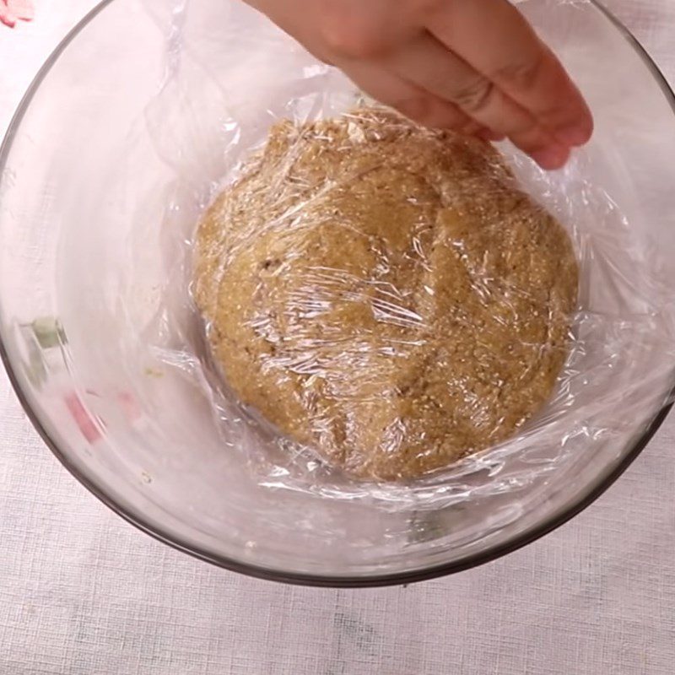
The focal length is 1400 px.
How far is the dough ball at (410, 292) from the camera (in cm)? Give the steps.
Edges: (193, 287), (579, 287)
Physical size ≈ 13.9 cm
Size in pixels = 579 - 193 = 386 px
Distance from the camera = focal length × physical size / size in pixels = 1400 × 13.9 / 386 = 50.4 cm
